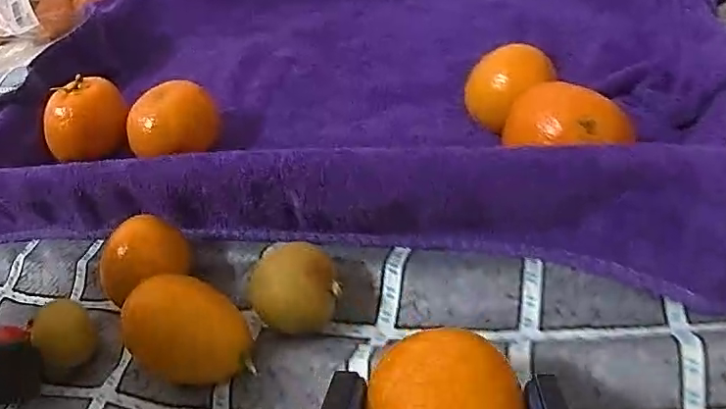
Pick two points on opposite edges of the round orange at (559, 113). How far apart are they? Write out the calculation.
True span ≈ 3.6 cm
Edges: (509, 114), (624, 112)
Apparent span = sqrt((624 - 509)^2 + (114 - 112)^2) = 115 px
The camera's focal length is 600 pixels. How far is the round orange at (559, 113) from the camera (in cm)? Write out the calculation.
Depth = focal length * true span / apparent span = 600 * 3.6 / 115 = 18.8 cm
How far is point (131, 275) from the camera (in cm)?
17.3
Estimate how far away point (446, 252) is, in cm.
18.8
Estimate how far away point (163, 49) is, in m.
0.326
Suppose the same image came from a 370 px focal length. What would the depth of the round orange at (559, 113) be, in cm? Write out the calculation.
Depth = focal length * true span / apparent span = 370 * 3.6 / 115 = 11.6 cm
